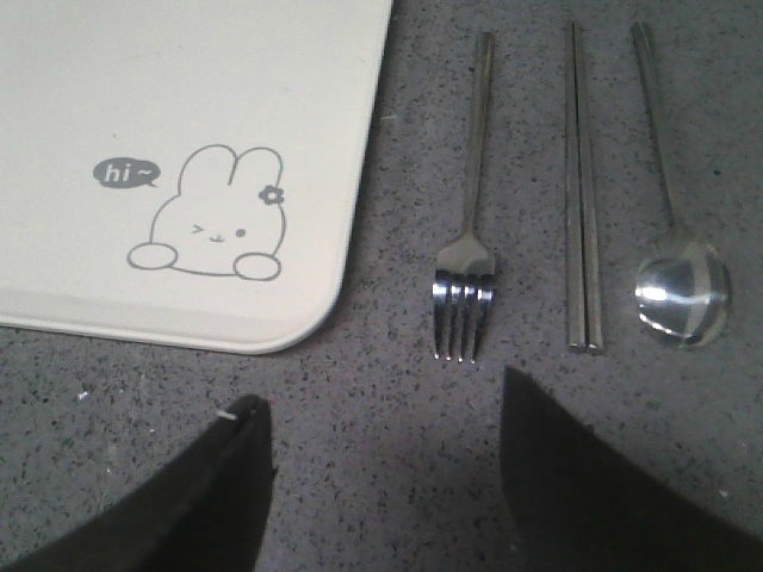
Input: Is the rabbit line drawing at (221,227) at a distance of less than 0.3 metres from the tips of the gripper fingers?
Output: Yes.
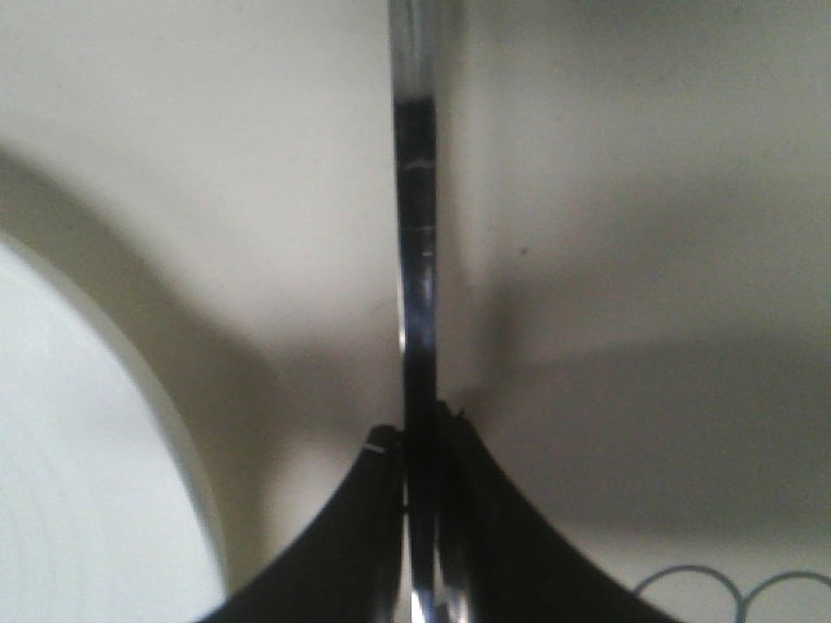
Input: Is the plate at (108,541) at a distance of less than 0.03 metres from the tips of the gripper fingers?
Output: No.
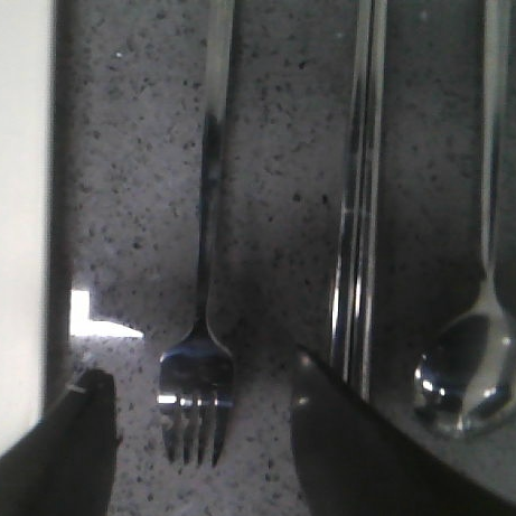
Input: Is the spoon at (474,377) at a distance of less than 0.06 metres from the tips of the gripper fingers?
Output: No.
